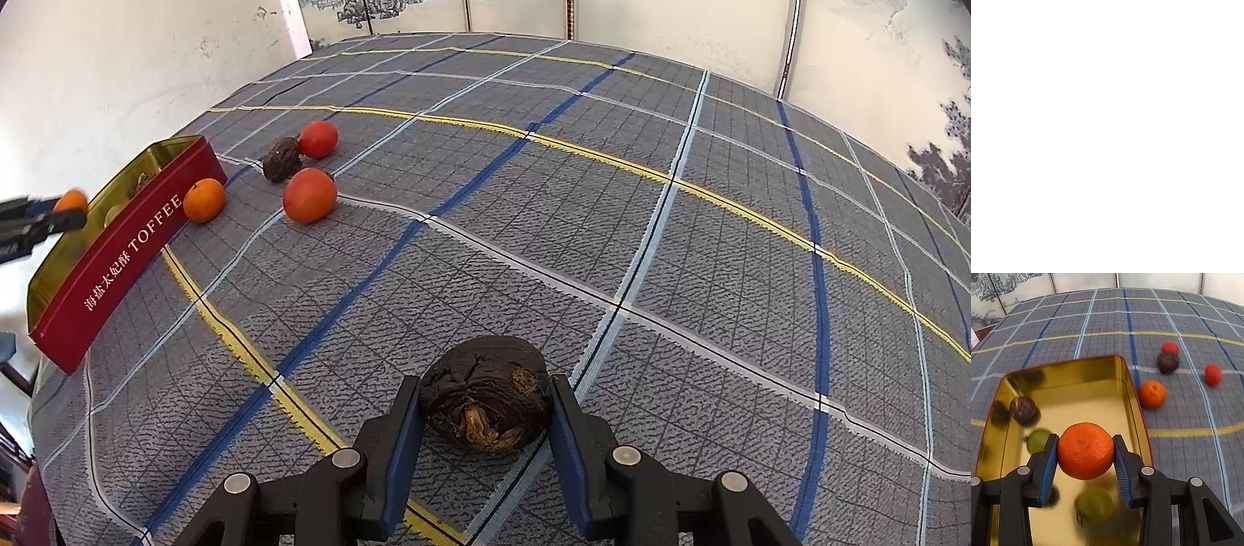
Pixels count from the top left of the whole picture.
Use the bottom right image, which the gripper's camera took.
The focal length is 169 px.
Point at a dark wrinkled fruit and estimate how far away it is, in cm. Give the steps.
Location: (1023, 409)
Edge pixels: (1014, 398), (1032, 420)
Size in pixels = sqrt((1032 - 1014)^2 + (420 - 398)^2) = 28 px
Physical size: about 3.9 cm
Depth = focal length * physical size / size in pixels = 169 * 3.9 / 28 = 23.5 cm
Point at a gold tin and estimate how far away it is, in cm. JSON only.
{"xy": [1129, 385], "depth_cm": 19.1}
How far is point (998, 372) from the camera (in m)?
0.315
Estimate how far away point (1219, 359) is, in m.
0.241
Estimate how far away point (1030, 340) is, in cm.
36.9
